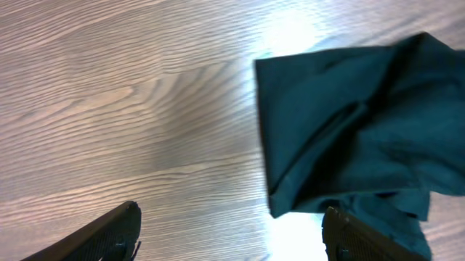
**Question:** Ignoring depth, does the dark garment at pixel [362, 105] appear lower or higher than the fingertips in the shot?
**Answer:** higher

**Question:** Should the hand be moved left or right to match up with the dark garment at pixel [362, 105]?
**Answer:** right

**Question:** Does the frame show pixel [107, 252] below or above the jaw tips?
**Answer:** below

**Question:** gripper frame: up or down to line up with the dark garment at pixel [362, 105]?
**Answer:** down

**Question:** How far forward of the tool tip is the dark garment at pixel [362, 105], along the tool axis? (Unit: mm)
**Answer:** ~212 mm

